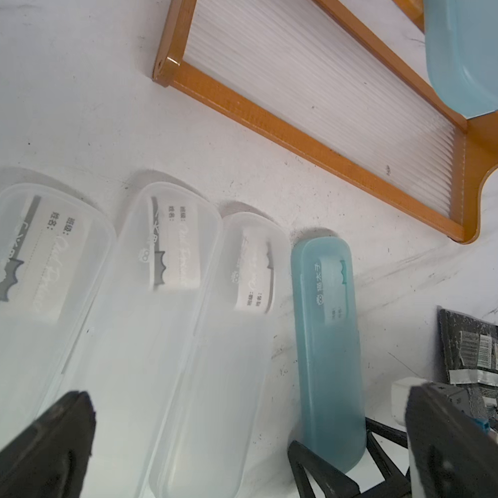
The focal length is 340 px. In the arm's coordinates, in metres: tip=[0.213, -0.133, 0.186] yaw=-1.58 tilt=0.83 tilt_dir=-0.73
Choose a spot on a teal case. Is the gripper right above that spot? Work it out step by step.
Teal case: at (321, 262)
Spot straight below the gripper: (91, 315)
Offset right in the image ~ 0.220 m
Offset up in the image ~ 0.031 m
Image right, in the arm's axes = (cos(yaw), sin(yaw)) = (cos(-1.58), sin(-1.58)) = (-0.009, -1.000)
Image up, in the arm's axes = (-sin(yaw), cos(yaw)) = (1.000, -0.009)
Move = offset right * image right + offset up * image up = 0.220 * (-0.009, -1.000) + 0.031 * (1.000, -0.009) = (0.029, -0.220) m
Goal = tip + move = (0.213, -0.133) + (0.029, -0.220) = (0.242, -0.353) m
Length of the move = sqrt(0.029**2 + (-0.220)**2) = 0.222 m
Lined up (within 0.02 m)? 0.222 >= 0.02, so no
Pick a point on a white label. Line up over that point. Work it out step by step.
White label: at (251, 276)
Spot straight below the gripper: (91, 315)
Offset right in the image ~ 0.134 m
Offset up in the image ~ 0.020 m
Image right, in the arm's axes = (cos(yaw), sin(yaw)) = (cos(-1.58), sin(-1.58)) = (-0.009, -1.000)
Image up, in the arm's axes = (-sin(yaw), cos(yaw)) = (1.000, -0.009)
Move = offset right * image right + offset up * image up = 0.134 * (-0.009, -1.000) + 0.020 * (1.000, -0.009) = (0.019, -0.134) m
Goal = tip + move = (0.213, -0.133) + (0.019, -0.134) = (0.232, -0.267) m
Length of the move = sqrt(0.019**2 + (-0.134)**2) = 0.135 m
Lined up before the move (within 0.02 m)? 0.135 >= 0.02, so no
